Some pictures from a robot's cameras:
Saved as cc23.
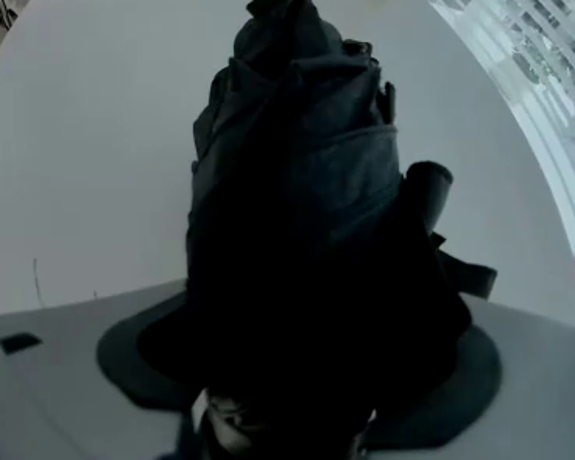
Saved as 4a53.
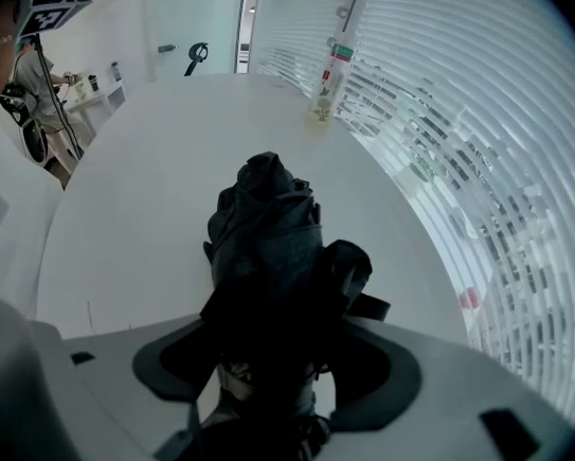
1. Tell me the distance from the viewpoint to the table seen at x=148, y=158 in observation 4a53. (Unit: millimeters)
183 mm
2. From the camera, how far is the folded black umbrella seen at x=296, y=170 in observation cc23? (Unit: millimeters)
79 mm
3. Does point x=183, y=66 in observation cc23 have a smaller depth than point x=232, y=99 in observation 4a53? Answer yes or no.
Yes
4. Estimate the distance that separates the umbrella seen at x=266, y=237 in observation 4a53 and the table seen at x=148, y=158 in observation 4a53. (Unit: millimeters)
253 mm
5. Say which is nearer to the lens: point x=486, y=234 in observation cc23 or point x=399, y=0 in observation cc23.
Point x=486, y=234 in observation cc23
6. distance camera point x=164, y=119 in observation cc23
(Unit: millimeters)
136 mm
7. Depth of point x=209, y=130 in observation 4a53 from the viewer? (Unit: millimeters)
236 mm
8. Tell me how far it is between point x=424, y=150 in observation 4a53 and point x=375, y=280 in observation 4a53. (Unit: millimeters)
281 mm
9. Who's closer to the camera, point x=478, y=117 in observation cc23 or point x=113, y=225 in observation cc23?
Point x=113, y=225 in observation cc23
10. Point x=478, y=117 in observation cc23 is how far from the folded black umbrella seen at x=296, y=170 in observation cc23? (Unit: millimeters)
217 mm
